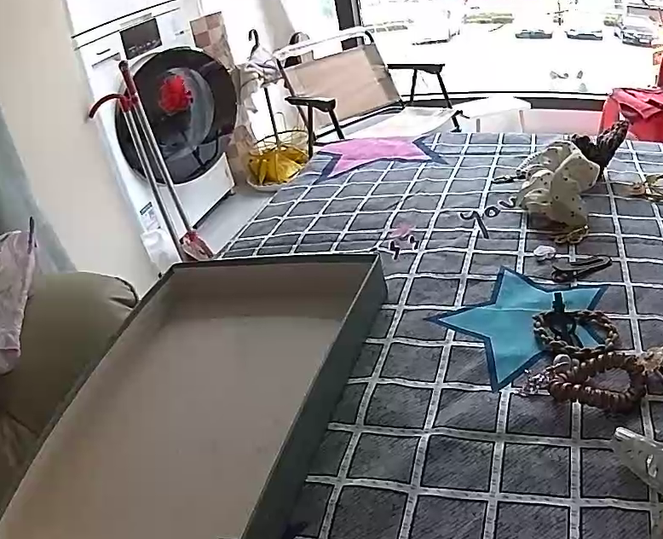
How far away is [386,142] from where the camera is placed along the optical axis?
0.725 metres

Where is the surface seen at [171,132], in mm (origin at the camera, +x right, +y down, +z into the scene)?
(-610, -523, 1871)

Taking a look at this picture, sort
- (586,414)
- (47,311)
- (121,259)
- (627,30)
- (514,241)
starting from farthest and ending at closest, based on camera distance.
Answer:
(627,30) > (121,259) > (47,311) > (514,241) > (586,414)

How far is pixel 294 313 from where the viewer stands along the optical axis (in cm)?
41.5

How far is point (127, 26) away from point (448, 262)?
1660 mm

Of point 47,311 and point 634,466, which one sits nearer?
point 634,466

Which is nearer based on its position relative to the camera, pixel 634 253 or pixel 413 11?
pixel 634 253

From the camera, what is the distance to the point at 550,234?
0.437 metres

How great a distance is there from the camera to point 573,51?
6.271 feet

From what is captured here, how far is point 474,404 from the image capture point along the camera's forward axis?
0.295 m

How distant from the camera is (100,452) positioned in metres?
0.347

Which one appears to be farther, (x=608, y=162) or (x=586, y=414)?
(x=608, y=162)

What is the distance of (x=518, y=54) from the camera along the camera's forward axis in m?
2.010

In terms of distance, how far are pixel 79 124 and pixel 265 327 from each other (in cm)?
102.4

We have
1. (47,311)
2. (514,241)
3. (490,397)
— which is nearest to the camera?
(490,397)

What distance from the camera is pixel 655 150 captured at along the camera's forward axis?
57.0cm

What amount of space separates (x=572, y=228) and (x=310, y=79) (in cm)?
148.8

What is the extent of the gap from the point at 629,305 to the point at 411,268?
0.586ft

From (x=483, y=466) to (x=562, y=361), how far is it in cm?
9.1

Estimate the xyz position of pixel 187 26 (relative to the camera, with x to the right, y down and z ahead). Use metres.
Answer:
(-0.611, -0.968, 1.880)

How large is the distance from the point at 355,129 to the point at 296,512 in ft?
5.362

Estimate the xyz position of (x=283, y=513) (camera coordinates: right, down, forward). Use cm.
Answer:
(-3.0, 12.6, 25.8)

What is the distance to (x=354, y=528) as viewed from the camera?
0.249 m
